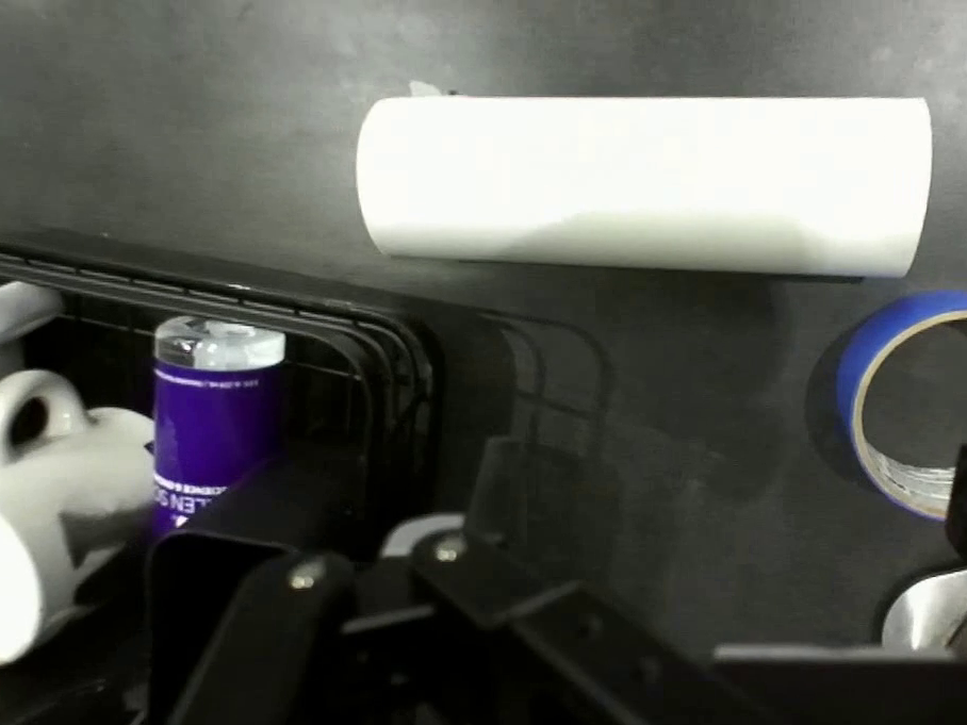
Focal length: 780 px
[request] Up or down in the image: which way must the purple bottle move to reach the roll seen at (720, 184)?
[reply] up
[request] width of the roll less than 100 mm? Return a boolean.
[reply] true
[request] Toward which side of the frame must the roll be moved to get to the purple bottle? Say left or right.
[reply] left
